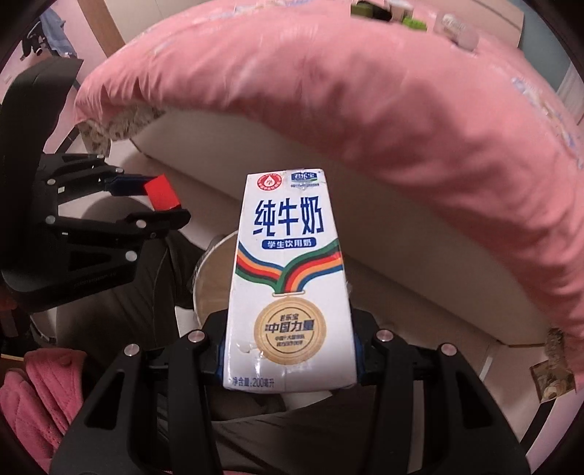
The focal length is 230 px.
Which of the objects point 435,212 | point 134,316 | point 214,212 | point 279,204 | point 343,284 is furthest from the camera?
point 214,212

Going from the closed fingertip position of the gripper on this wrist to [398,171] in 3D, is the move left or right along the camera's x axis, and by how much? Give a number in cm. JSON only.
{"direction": "right", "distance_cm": 8.5}

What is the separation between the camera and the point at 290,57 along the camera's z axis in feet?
0.44

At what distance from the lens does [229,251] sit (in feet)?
1.26

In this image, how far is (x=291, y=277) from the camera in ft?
0.29

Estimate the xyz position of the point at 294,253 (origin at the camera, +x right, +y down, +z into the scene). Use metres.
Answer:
(0.002, 0.006, 0.096)

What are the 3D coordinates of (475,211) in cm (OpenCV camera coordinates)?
(14.5, -2.2, 12.9)

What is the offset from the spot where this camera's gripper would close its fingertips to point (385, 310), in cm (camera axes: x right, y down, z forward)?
(25.3, 15.1, 41.1)

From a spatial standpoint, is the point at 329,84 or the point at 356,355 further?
the point at 329,84

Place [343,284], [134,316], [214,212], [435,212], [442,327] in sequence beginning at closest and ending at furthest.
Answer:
[343,284] < [435,212] < [134,316] < [442,327] < [214,212]

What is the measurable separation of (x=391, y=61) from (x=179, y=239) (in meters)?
0.35

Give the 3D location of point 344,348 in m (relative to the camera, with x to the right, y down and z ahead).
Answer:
(0.019, 0.037, 0.069)

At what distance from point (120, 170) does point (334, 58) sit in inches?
7.18

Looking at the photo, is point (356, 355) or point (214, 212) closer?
point (356, 355)

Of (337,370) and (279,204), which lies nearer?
(337,370)

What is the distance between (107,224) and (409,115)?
202 mm

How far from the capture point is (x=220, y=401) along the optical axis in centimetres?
26.1

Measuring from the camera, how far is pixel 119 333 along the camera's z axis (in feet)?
0.56

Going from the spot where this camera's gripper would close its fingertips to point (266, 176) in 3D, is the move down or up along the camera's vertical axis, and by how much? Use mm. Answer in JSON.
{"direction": "up", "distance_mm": 74}

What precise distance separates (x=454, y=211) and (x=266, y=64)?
0.638ft

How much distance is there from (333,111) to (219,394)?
379 millimetres

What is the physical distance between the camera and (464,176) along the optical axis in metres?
0.12

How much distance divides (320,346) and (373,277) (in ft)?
1.81

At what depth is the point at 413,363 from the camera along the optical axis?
0.06 m

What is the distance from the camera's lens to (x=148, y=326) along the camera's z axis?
0.21 metres

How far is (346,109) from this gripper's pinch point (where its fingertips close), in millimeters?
139

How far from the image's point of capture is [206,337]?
73 mm
